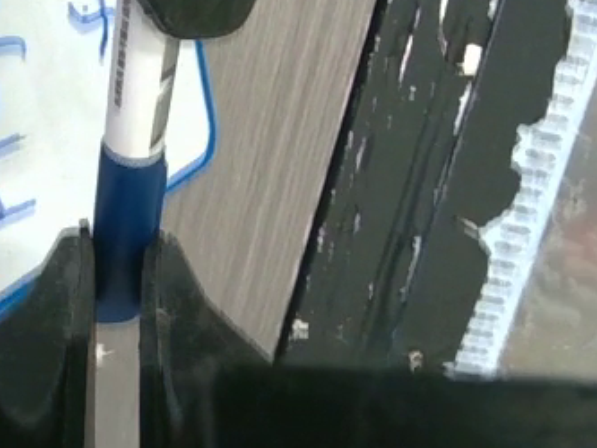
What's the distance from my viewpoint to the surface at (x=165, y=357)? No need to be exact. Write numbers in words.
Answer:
Eighty-three millimetres
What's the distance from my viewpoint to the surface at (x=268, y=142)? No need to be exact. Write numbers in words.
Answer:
Four hundred thirty-one millimetres
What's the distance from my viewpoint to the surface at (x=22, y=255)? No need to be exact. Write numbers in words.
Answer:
Two hundred seventy-one millimetres
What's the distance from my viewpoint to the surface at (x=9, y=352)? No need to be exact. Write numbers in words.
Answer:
Eighty-two millimetres
